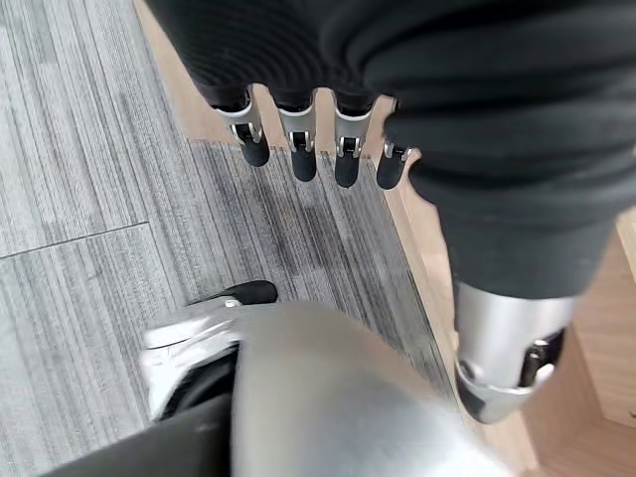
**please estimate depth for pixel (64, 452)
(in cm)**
~55.2 centimetres

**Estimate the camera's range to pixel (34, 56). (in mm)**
~622 millimetres

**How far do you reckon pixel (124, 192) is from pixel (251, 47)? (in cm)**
~68.6 centimetres

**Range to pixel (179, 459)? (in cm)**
~7.1 centimetres

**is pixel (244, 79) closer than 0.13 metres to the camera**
yes

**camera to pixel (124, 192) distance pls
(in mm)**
~629 millimetres

